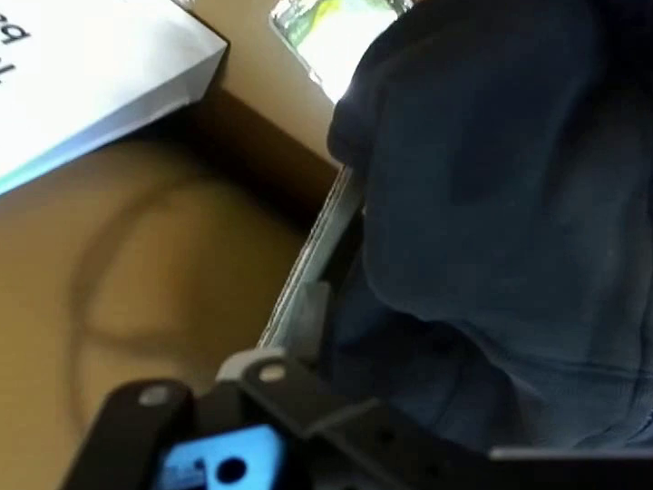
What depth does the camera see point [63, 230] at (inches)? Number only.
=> 16.2
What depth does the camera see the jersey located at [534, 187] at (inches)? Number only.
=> 10.0
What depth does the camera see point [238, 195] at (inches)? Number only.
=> 22.9
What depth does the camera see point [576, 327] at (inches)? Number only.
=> 10.1
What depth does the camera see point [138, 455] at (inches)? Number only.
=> 3.8
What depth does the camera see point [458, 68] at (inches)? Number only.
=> 9.8
